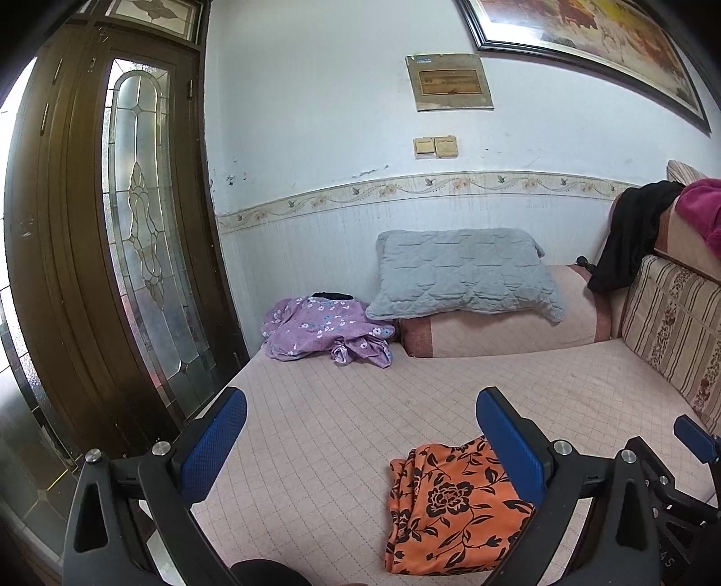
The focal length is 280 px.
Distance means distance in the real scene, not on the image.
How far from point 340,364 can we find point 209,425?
73.2 centimetres

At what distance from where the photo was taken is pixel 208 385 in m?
1.03

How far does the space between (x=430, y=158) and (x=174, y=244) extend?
102.9 cm

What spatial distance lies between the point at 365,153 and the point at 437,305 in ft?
2.11

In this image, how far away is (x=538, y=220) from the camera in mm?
877

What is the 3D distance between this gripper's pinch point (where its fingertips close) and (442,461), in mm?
341

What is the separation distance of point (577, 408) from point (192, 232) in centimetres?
139.5

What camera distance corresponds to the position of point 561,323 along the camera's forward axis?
0.69 metres

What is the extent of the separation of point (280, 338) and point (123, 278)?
60.5 centimetres

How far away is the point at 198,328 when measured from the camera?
1.00 metres

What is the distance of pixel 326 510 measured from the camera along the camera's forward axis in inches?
13.76

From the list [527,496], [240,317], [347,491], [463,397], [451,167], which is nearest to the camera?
[527,496]

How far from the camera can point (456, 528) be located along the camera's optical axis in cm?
26.2

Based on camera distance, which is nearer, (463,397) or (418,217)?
(463,397)

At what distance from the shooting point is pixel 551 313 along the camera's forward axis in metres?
0.69

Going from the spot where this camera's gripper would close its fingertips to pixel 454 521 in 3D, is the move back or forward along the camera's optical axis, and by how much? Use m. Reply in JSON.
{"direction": "forward", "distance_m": 0.144}

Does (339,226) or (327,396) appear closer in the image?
(327,396)

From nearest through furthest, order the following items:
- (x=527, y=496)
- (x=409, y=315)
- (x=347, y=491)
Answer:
(x=527, y=496) < (x=347, y=491) < (x=409, y=315)

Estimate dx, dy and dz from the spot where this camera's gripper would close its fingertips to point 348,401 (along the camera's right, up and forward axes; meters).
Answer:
(-0.028, -0.190, 0.508)

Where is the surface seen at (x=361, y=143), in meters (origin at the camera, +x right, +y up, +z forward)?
(0.005, 0.632, 0.930)

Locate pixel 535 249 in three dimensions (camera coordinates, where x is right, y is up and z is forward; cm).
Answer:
(56.2, 18.5, 74.4)

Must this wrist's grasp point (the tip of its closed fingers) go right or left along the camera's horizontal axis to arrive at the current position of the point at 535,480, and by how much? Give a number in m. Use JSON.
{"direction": "right", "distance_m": 0.050}

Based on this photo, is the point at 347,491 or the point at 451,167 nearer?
the point at 347,491

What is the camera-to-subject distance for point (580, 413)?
0.44m

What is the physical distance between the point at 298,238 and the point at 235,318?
0.48 meters

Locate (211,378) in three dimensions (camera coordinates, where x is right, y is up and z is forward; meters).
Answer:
(-0.643, -0.308, 1.048)

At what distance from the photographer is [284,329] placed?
941 millimetres
